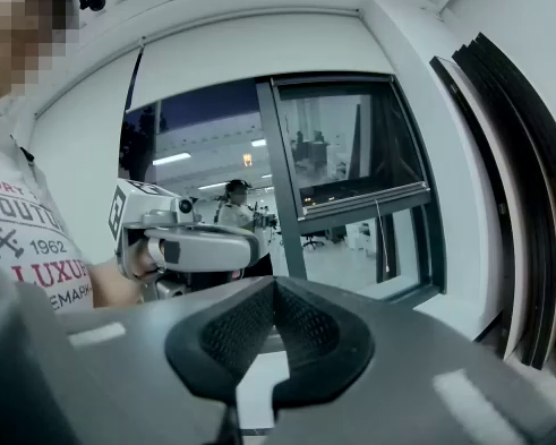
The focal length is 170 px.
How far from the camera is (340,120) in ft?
2.68

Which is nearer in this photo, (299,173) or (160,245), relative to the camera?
(160,245)

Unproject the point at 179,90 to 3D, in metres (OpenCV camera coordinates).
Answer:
(-0.540, -0.695, 0.673)

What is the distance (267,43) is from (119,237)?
3.898 feet

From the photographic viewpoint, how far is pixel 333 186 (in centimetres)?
83.2

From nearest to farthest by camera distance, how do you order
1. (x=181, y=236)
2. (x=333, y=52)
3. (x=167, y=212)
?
(x=181, y=236) < (x=167, y=212) < (x=333, y=52)

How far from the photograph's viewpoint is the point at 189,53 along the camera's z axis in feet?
2.14

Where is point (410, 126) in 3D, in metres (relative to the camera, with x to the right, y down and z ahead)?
(0.824, -0.560, 0.787)

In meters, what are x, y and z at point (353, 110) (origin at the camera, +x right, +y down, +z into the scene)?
(0.450, -0.640, 0.815)

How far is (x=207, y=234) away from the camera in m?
0.13

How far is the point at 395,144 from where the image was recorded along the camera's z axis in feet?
2.77

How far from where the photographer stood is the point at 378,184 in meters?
0.85

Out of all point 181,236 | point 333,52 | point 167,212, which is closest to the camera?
point 181,236

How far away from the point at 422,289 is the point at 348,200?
844 millimetres

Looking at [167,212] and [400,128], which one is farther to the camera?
[400,128]

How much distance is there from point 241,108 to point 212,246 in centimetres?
101.2

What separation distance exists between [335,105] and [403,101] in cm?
48.5

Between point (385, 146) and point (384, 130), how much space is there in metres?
0.10

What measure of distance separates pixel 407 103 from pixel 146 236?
4.409ft

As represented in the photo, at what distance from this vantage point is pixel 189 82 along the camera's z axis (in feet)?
2.21

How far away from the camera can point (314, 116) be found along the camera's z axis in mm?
807

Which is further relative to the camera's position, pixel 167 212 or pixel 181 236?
pixel 167 212

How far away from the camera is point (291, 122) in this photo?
0.80 metres
